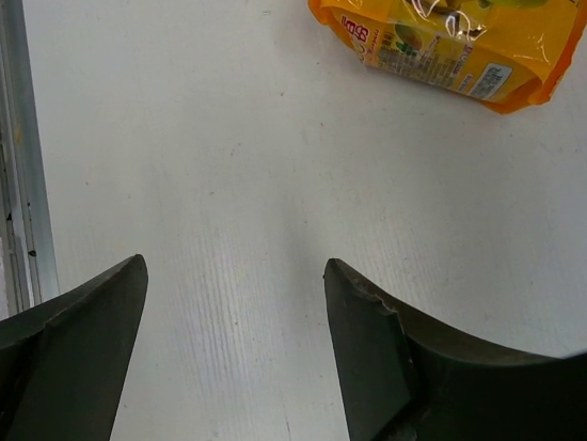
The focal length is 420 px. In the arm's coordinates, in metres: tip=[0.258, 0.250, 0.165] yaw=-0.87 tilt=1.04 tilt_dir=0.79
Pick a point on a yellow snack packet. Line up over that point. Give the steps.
Yellow snack packet: pixel (485, 29)
Spot straight below the gripper: (276, 276)
Gap right in the picture ≈ 0.120 m
Gap up in the picture ≈ 0.129 m
Picture right, in the arm's axes = (cos(yaw), sin(yaw)) = (cos(-0.87), sin(-0.87)) = (0.645, -0.764)
Picture up, in the arm's axes = (-sin(yaw), cos(yaw)) = (0.764, 0.645)
Move = gap right × picture right + gap up × picture up = 0.120 × (0.645, -0.764) + 0.129 × (0.764, 0.645) = (0.176, -0.008) m
Target = tip + move = (0.258, 0.250) + (0.176, -0.008) = (0.434, 0.242) m
Length of the move = √(0.176² + (-0.008)²) = 0.176 m
Lined up before moving (within 0.02 m)? 0.176 ≥ 0.02, so no
